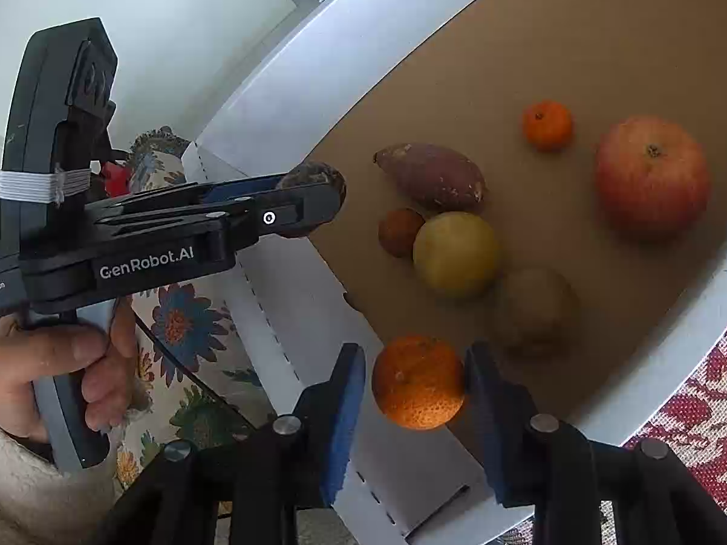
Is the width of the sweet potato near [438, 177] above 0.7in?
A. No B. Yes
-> B.
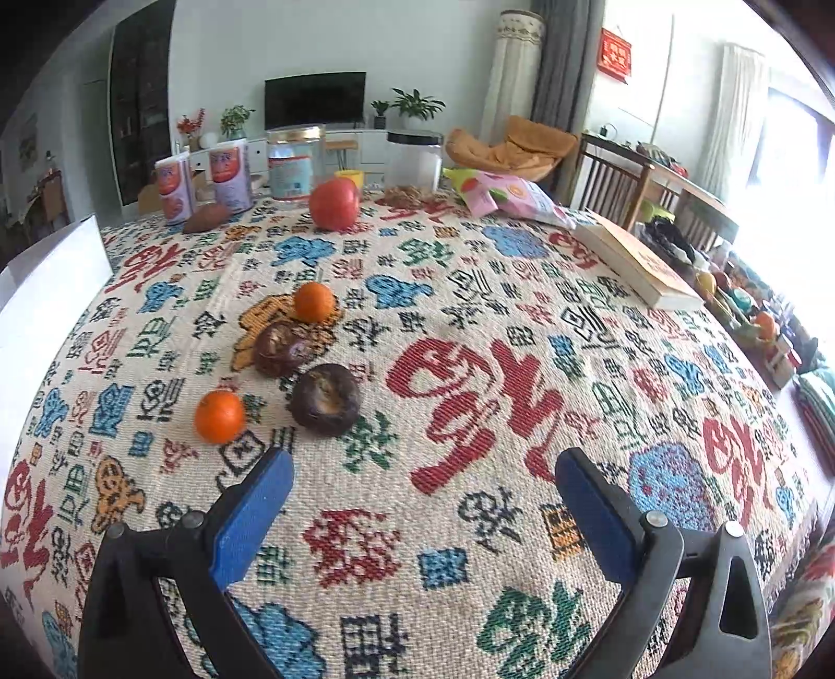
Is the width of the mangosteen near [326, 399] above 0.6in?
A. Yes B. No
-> A.
